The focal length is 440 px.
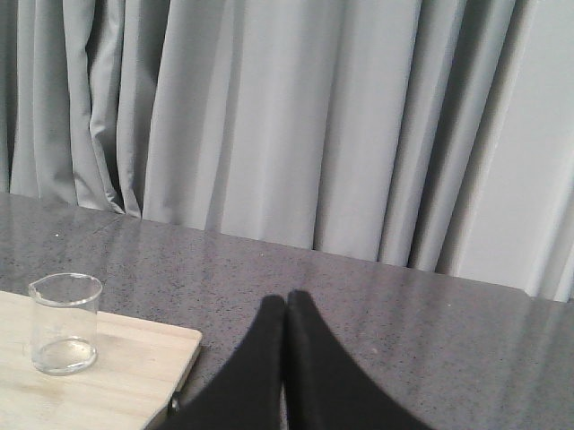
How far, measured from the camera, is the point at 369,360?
44.7 cm

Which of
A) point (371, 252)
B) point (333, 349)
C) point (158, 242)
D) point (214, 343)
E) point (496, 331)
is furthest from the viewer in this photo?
point (371, 252)

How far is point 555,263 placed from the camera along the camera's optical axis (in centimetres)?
69.6

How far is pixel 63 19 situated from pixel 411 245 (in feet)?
2.15

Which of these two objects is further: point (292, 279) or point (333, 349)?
point (292, 279)

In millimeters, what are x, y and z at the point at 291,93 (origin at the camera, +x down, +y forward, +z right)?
(-172, 676, 3)

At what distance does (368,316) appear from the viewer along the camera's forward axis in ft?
1.76

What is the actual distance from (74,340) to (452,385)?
0.34 meters

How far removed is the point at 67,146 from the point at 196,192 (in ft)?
0.73

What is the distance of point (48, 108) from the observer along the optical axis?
697 millimetres

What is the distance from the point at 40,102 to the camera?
0.69m

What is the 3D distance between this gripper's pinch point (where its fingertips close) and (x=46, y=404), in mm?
265

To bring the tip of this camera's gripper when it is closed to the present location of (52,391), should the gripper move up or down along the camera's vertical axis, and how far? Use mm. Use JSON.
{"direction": "down", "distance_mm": 99}

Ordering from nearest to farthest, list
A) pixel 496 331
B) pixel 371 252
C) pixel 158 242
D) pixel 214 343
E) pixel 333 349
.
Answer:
pixel 333 349 < pixel 214 343 < pixel 496 331 < pixel 158 242 < pixel 371 252

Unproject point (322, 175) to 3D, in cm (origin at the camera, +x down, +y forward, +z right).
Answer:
(-5.1, 73.0, 5.4)

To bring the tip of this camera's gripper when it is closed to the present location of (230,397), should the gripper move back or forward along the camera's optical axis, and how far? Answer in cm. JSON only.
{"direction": "back", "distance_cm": 4.8}

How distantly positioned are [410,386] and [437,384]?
0.03m

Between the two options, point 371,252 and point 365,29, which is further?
point 371,252

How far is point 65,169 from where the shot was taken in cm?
74.0

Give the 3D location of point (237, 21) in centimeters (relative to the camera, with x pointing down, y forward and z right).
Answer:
(-28.8, 68.9, -8.2)

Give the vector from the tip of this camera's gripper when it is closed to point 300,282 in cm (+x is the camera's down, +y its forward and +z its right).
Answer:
(7.4, 48.1, 1.3)

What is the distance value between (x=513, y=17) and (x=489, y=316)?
43.6 cm

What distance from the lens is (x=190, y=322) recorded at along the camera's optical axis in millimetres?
457

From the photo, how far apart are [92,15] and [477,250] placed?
701 millimetres

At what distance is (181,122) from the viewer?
708 millimetres

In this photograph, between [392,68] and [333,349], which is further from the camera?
[392,68]

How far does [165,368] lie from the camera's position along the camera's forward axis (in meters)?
0.35
